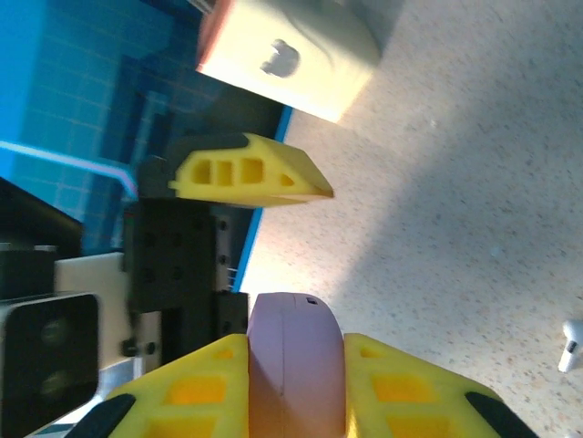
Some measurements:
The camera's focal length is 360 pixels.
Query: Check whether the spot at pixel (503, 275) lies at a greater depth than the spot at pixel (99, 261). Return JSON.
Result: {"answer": true}
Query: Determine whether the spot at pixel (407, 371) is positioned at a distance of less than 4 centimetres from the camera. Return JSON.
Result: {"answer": false}
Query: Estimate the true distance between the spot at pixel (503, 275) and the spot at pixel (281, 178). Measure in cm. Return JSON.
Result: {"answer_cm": 21.5}
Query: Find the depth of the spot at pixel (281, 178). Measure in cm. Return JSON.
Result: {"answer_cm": 13.7}
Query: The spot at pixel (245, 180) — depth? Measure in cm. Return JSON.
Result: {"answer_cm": 14.1}
